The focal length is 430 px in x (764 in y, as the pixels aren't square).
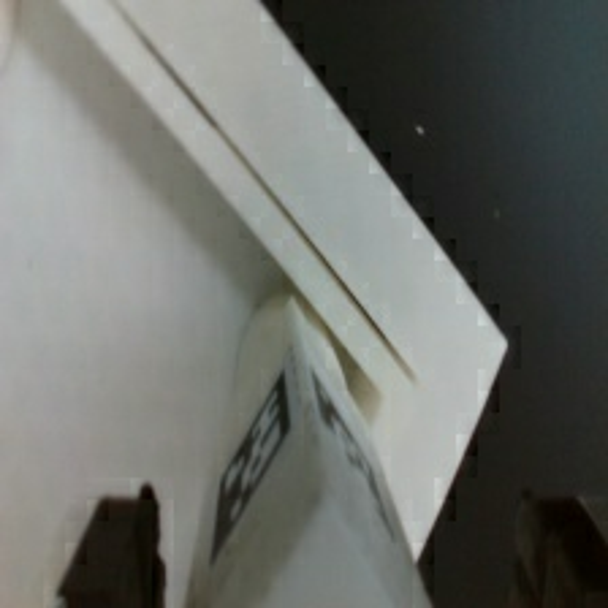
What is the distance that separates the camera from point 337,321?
0.382ft

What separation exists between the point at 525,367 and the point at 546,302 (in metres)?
0.015

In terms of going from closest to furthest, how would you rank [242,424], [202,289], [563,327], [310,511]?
[310,511] → [242,424] → [202,289] → [563,327]

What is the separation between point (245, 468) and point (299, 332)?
25mm

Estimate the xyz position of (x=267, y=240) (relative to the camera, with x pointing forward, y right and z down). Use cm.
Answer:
(11.2, -1.1, -0.9)

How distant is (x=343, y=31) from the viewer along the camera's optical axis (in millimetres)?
136

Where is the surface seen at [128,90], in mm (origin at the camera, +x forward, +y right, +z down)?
(129, -54, -35)

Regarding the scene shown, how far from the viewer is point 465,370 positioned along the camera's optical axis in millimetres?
123

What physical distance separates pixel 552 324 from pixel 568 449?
0.098 ft

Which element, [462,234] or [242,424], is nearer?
[242,424]

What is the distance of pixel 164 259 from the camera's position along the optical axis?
0.446 ft

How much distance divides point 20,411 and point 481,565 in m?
0.165

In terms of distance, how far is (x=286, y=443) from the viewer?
7.2 centimetres

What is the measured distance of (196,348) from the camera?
14.0 centimetres

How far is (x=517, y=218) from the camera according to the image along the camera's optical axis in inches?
5.96

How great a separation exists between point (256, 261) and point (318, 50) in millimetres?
43

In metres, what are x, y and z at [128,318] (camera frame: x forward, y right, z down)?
(0.137, -0.057, 0.004)

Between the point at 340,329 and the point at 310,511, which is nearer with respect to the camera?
the point at 310,511

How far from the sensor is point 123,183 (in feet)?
0.432

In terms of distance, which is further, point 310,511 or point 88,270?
point 88,270

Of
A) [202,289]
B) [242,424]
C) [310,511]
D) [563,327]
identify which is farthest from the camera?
[563,327]

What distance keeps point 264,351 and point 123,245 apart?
5.3 cm

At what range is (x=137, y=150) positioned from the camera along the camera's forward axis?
0.430ft
